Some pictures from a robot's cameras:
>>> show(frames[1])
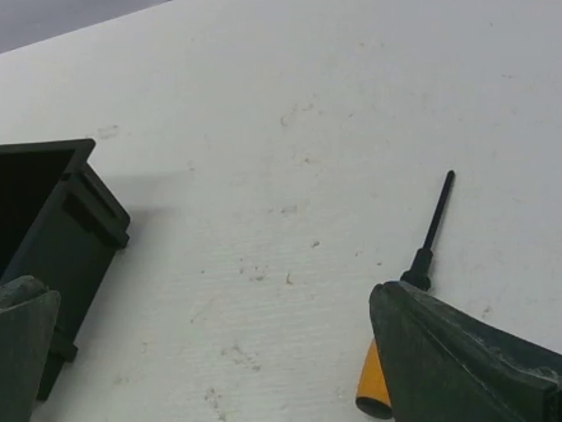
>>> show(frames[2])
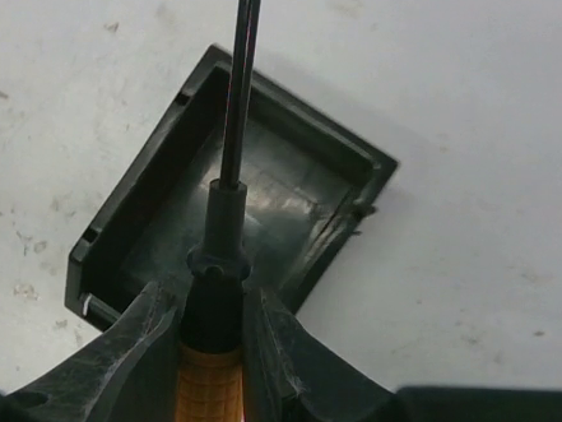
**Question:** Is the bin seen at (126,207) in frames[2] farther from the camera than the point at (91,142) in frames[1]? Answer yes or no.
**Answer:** No

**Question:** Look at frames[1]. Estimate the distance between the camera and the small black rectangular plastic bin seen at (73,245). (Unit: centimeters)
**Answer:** 34.2

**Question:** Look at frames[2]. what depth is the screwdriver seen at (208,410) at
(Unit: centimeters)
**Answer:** 13.0

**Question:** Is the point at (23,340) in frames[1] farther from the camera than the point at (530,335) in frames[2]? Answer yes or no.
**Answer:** No

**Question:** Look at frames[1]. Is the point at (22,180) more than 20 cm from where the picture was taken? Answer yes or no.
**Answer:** Yes

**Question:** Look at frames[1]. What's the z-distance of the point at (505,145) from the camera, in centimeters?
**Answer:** 35.3

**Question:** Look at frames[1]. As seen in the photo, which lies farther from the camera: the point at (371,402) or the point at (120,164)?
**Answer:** point at (120,164)

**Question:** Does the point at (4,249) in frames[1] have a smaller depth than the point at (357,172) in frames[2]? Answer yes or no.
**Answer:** No

